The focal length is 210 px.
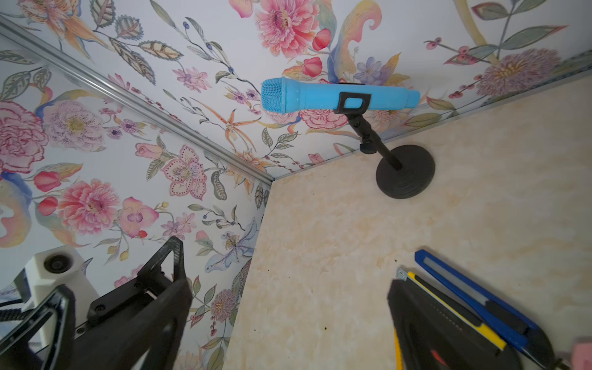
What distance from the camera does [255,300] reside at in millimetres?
614

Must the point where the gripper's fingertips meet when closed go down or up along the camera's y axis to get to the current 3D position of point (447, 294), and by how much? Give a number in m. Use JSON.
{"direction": "down", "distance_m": 0.110}

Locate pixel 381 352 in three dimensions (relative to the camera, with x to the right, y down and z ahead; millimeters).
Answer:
(149, 263, 333)

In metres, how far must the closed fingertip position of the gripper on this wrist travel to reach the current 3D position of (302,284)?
0.459

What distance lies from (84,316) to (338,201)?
0.475 metres

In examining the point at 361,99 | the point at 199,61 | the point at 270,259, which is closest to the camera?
the point at 361,99

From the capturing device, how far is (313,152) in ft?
2.122

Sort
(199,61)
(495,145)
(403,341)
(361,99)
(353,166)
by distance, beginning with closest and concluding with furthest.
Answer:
(403,341) < (361,99) < (495,145) < (199,61) < (353,166)

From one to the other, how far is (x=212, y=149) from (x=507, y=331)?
76.5 centimetres

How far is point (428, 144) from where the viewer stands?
417 millimetres

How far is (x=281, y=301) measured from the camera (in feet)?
1.776

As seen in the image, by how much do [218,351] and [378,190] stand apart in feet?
2.211

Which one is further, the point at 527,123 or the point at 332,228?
the point at 332,228

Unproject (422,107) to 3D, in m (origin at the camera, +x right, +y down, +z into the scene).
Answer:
(0.270, -0.132, 0.417)

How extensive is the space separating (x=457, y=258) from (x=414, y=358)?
0.314 meters

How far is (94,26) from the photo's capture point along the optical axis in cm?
43.8

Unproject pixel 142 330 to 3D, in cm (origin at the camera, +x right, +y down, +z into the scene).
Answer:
(-4.7, 4.6, 6.7)

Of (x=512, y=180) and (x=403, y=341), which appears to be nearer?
(x=403, y=341)

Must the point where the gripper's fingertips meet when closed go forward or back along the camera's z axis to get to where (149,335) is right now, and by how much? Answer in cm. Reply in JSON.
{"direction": "back", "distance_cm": 2.5}

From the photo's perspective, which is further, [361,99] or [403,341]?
[361,99]

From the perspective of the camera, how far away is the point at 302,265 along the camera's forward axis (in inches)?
21.22

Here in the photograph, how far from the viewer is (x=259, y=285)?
63.4cm

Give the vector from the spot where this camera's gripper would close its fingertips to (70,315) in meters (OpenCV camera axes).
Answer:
(-0.141, 0.032, 0.038)

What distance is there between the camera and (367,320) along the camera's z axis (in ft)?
1.206

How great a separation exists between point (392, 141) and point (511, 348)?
0.359 meters

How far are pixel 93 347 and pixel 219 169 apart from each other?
604mm

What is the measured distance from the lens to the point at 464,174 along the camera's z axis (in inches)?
13.79
